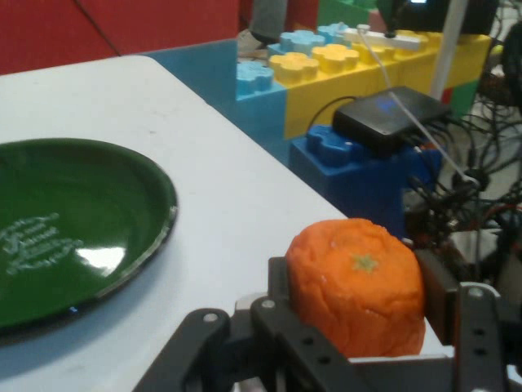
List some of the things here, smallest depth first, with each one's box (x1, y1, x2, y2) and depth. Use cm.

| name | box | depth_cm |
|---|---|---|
| dark green plate | [0, 139, 177, 332] | 40.2 |
| blue toy block | [290, 126, 441, 238] | 98.8 |
| blue toy block | [144, 39, 237, 109] | 109.9 |
| light blue toy block | [237, 61, 274, 99] | 122.1 |
| blue toy block | [219, 62, 290, 166] | 124.4 |
| yellow toy block | [269, 44, 380, 139] | 136.9 |
| white power strip | [341, 24, 421, 51] | 146.2 |
| blue toy block | [268, 30, 325, 57] | 146.4 |
| yellow toy block | [352, 43, 400, 93] | 146.4 |
| black monitor | [377, 0, 499, 35] | 153.5 |
| blue toy block | [317, 22, 352, 47] | 154.8 |
| yellow toy block | [395, 30, 440, 94] | 155.4 |
| yellow toy block | [446, 35, 491, 88] | 170.8 |
| green toy block | [450, 80, 479, 117] | 181.3 |

